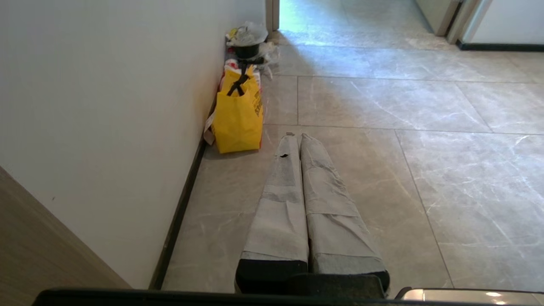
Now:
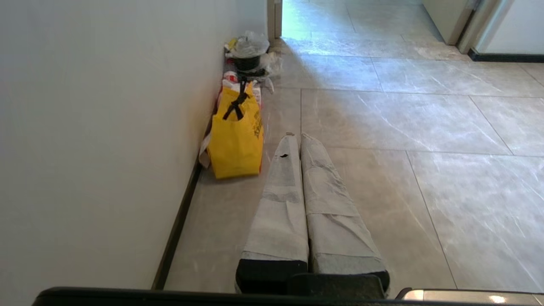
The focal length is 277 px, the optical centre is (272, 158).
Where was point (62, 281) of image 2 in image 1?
[98, 211]
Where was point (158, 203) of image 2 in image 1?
[170, 168]
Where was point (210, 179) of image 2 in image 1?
[214, 154]
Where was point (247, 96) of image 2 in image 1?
[248, 77]
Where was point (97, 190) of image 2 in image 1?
[123, 142]
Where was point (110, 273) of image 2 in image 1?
[132, 217]
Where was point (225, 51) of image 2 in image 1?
[226, 40]
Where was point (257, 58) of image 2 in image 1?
[256, 46]
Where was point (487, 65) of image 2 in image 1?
[473, 54]
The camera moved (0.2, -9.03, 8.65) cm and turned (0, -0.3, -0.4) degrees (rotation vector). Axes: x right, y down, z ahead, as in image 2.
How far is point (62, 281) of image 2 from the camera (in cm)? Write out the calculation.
Same point in image 1: (98, 211)
Lens distortion: small
With the camera's turn undone = (98, 211) rotated by (0, 0.3, 0.4) degrees = (100, 210)
Parallax in y = 210 − 281 = -71 px
Pixels from centre = 210 − 158 = 52 px
Depth = (focal length × move down − pixels from centre × move ahead) ÷ parallax = (277 × (-9.03) − 52 × 8.65) ÷ (-71) = (-2501.31 − 449.8) ÷ (-71) = -2951.11 ÷ (-71) = 41.6 cm
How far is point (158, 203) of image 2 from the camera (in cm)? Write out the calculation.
Same point in image 1: (170, 168)
Lens distortion: small
With the camera's turn undone = (170, 168) rotated by (0, 0.3, 0.4) degrees = (172, 167)
Parallax in y = 167 − 203 = -36 px
Pixels from centre = 167 − 158 = 9 px
Depth = (focal length × move down − pixels from centre × move ahead) ÷ parallax = (277 × (-9.03) − 9 × 8.65) ÷ (-36) = (-2501.31 − 77.85) ÷ (-36) = -2579.16 ÷ (-36) = 71.6 cm
